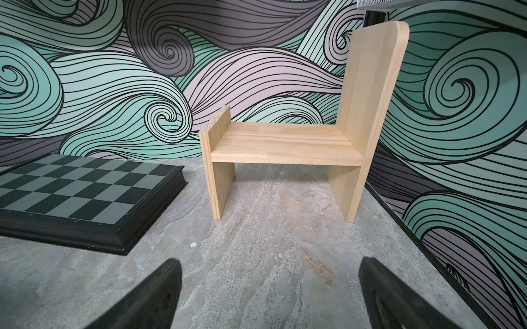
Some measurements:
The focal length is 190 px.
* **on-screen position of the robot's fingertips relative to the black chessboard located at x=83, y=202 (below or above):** below
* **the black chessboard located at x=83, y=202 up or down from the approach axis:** down
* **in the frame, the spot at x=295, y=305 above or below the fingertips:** below
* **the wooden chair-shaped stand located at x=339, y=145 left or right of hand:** right
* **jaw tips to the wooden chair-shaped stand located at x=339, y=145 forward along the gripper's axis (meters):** 0.201
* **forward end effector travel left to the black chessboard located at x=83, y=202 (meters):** 0.153
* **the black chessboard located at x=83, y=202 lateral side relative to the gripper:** left
